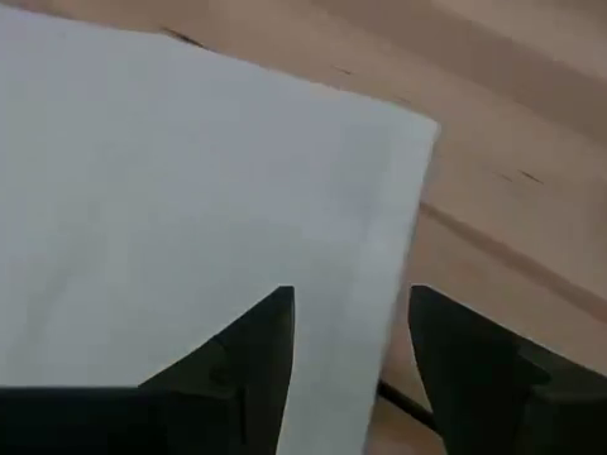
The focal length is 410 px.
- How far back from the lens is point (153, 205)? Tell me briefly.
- Its depth is about 15.4 cm.
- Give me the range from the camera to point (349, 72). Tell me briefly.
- It's 17.1 cm away.
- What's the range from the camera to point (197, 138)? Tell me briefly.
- Maybe 16.2 cm.
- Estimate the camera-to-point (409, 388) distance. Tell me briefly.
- It's about 13.2 cm away.
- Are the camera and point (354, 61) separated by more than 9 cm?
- Yep.
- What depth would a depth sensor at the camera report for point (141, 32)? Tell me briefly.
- Point (141, 32) sits about 18.0 cm away.
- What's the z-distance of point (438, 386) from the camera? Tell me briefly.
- 8.6 cm.
